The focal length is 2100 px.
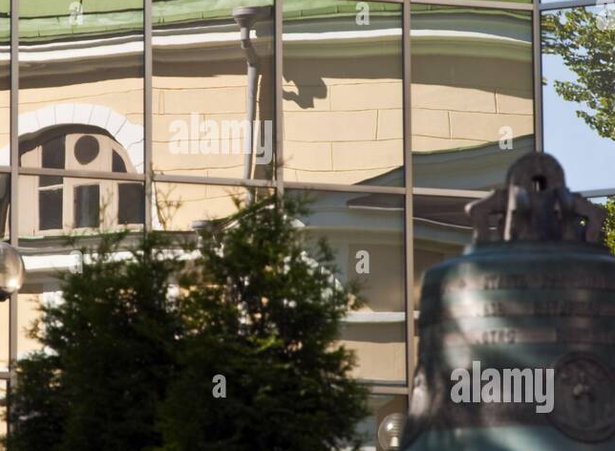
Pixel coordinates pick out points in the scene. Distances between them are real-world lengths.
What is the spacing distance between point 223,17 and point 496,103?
4014 mm

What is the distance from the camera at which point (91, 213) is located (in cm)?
2716

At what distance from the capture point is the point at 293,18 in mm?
28560

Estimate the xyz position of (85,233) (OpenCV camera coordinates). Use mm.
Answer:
(-2845, 105, 26898)

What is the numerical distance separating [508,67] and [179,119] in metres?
4.89

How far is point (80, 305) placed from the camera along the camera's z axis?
2024cm

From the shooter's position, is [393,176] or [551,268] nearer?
[551,268]

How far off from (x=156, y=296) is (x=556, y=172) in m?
8.75

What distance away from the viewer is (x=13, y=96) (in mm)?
27119

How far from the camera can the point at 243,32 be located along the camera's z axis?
92.9 ft

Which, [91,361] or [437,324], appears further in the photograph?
[91,361]

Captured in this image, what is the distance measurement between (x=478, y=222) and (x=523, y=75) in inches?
703

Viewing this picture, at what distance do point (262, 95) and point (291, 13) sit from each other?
1.27m

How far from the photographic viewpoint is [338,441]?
20310mm

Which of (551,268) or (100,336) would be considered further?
(100,336)

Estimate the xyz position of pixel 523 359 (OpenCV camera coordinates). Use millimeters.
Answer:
(1160, 720, 11379)

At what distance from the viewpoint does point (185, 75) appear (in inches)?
1096

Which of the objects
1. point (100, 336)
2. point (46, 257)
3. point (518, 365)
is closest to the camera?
point (518, 365)

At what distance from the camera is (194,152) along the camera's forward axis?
27.8m

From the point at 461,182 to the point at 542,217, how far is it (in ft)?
56.5

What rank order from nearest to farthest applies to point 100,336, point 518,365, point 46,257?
point 518,365, point 100,336, point 46,257

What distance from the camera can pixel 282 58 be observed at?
93.0ft

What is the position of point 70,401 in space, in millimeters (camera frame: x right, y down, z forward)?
(-2296, 1706, 20336)
